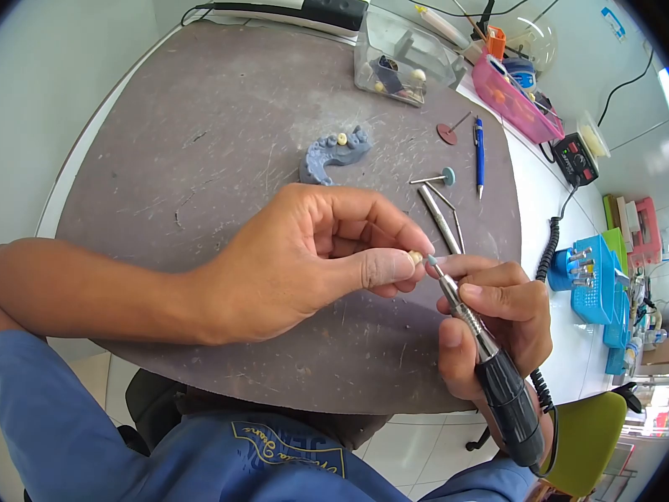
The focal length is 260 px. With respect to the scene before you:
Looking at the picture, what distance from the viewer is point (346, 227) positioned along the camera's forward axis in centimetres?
15.7

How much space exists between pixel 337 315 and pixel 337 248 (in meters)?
0.052

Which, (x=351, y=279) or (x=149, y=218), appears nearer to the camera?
(x=351, y=279)

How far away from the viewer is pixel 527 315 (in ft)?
0.316

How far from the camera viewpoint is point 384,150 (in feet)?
0.733

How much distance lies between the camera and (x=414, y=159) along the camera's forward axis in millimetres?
231

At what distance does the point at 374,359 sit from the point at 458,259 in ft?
0.331

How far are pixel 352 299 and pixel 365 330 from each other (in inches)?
1.05

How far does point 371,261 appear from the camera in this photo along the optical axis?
0.426 feet

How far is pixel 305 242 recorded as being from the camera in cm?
13.1

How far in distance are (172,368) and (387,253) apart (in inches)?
6.56

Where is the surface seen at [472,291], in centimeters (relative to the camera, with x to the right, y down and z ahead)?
(7.0, 2.0, 11.6)

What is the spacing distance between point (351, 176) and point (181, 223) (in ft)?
0.460

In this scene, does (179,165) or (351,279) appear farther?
(179,165)

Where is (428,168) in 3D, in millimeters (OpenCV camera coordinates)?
(93, -81, 233)

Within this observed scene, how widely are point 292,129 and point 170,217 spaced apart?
0.407ft

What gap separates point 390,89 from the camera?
0.750 ft

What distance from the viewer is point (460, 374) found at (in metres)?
0.111

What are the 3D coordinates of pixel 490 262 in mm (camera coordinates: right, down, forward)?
(95, 6, 136)

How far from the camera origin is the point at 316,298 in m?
0.117
